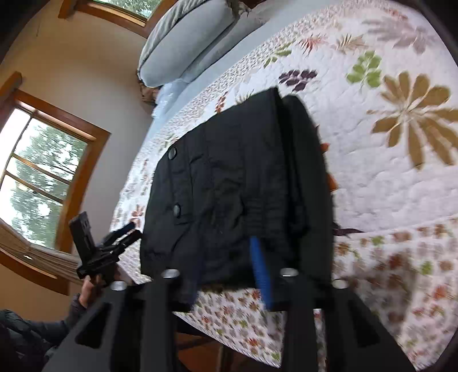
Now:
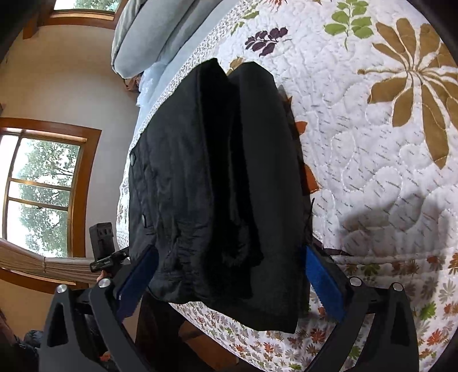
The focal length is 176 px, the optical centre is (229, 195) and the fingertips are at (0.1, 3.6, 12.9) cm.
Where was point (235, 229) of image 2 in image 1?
[294, 207]
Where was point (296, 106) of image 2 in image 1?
[322, 132]
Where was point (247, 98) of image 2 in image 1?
[295, 119]
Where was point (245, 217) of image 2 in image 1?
[300, 200]
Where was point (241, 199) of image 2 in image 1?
[298, 188]
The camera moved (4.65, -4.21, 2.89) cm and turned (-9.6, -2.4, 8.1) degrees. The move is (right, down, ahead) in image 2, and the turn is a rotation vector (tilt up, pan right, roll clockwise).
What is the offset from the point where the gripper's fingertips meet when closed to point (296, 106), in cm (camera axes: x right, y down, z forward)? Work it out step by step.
Match in image 1: (322, 132)
Lens distortion: too large to triangulate
Depth ~ 12.9 cm
Right of the camera ~ 5.8 cm
Down from the camera ~ -7.6 cm
From the fingertips = (right, down, depth) - fingertips = (5.8, -7.6, 12.9) - (0.1, 3.6, 12.9) = (5.7, -11.2, 0.0) cm
Between the fingers? no
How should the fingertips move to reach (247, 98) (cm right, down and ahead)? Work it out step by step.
Match in image 1: (295, 119)
Lens distortion: too large to triangulate
Depth ~ 11.0 cm
Right of the camera ~ 1.3 cm
Down from the camera ~ -6.8 cm
From the fingertips = (right, down, depth) - fingertips = (1.3, -6.8, 11.0) - (0.1, 3.6, 12.9) = (1.2, -10.4, -1.9) cm
Between the fingers? no
